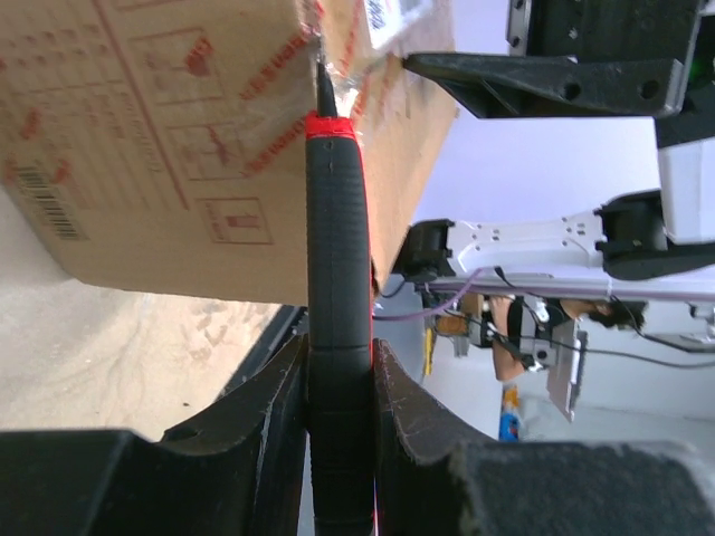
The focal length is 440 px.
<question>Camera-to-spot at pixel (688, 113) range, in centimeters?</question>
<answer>29.8 centimetres.</answer>
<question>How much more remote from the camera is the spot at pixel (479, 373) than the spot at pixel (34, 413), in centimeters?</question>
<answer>279.2 centimetres.</answer>
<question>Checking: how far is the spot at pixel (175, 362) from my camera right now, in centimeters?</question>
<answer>33.3 centimetres.</answer>
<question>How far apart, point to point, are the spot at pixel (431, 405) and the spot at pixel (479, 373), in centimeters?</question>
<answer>312.1 centimetres.</answer>
